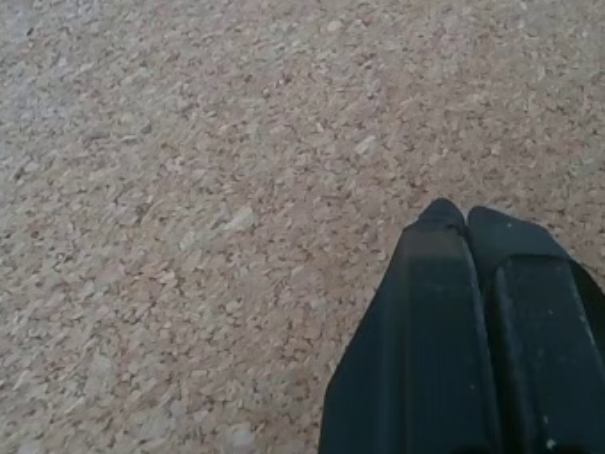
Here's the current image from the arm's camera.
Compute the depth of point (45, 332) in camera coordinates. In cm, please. 10.9cm.
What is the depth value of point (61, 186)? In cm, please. 12.7cm.
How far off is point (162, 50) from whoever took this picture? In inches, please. 5.8in.
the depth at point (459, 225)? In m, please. 0.095m.
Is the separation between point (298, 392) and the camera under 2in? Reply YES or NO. NO.
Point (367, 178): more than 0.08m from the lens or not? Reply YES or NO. YES.
